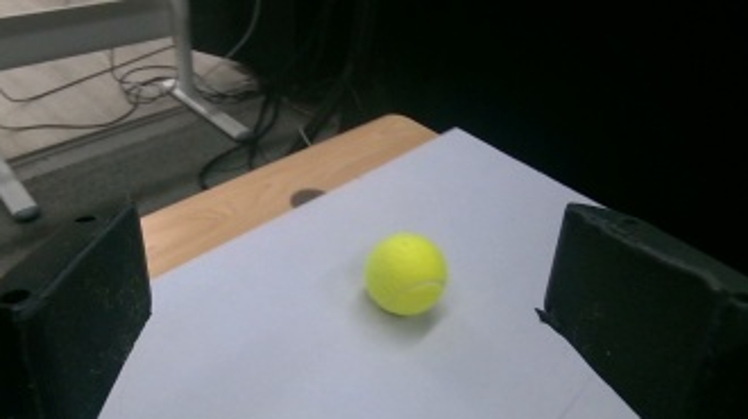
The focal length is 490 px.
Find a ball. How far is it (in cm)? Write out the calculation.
Location: (406, 272)
Opposite edges: (363, 274), (447, 274)
Size in pixels = 447 - 363 = 84 px
Actual size ≈ 6.5 cm
Distance = focal length × actual size / size in pixels = 490 × 6.5 / 84 = 37.9 cm
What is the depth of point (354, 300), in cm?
42.0
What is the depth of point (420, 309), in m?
0.387
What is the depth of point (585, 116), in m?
1.139
